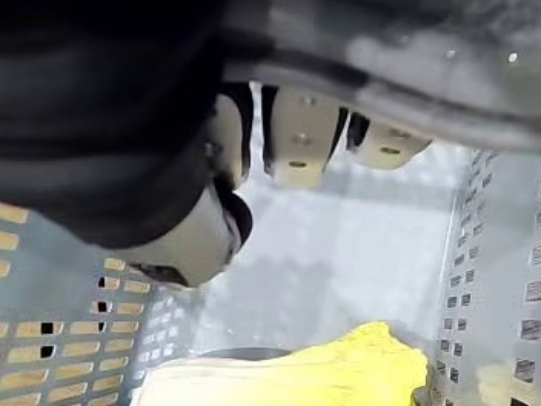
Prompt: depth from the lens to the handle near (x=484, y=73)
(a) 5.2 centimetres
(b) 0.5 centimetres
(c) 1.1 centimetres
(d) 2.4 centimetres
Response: (a)

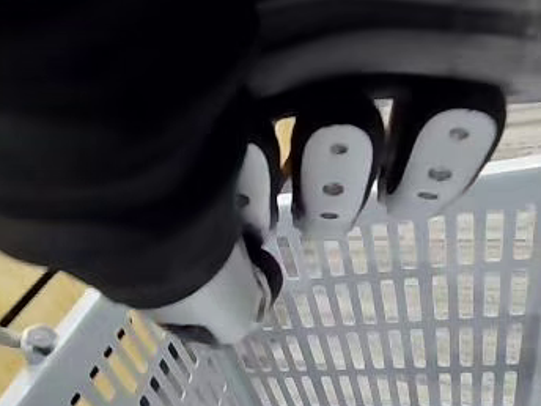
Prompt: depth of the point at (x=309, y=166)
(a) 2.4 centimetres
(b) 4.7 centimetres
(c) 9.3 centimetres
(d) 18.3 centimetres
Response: (c)

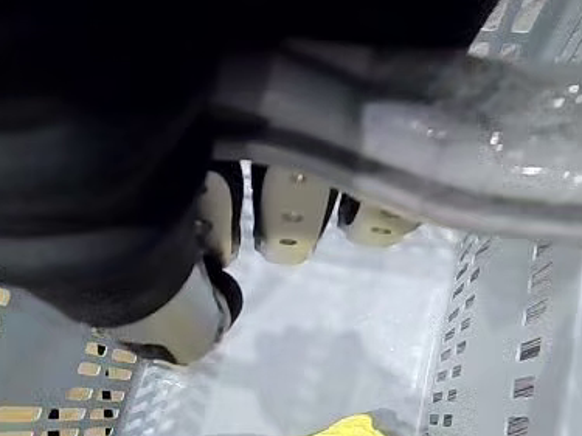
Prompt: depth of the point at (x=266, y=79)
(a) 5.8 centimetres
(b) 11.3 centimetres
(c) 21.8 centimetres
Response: (a)

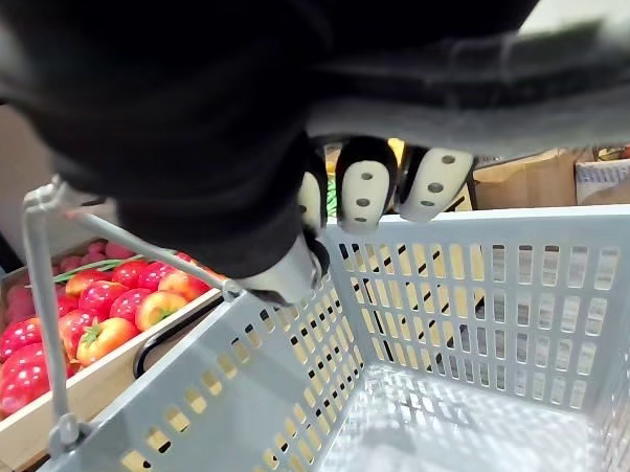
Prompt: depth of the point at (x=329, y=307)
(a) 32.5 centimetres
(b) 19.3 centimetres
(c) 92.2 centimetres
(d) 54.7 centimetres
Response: (a)

